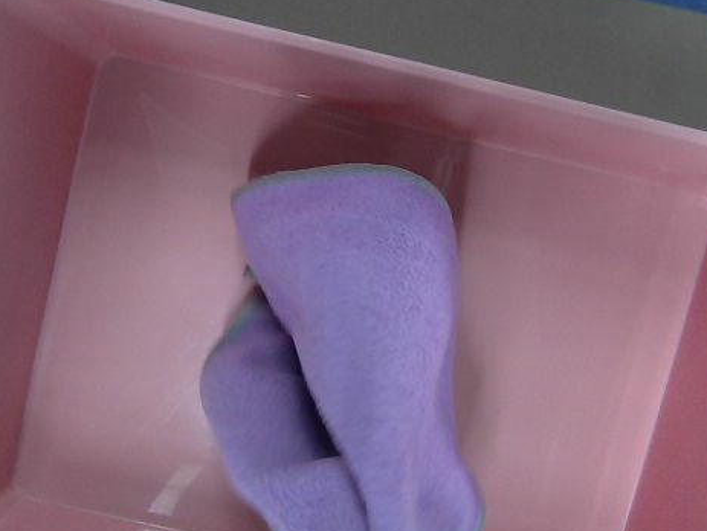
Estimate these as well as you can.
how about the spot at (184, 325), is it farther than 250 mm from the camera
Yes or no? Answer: Yes.
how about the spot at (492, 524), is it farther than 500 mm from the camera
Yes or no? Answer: No.
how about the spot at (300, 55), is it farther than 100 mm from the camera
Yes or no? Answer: Yes.
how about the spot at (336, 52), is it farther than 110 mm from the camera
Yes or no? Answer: Yes.
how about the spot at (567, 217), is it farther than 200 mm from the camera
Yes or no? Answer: Yes.
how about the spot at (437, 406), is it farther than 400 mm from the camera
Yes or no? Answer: No.
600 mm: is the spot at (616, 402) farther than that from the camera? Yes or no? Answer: No.
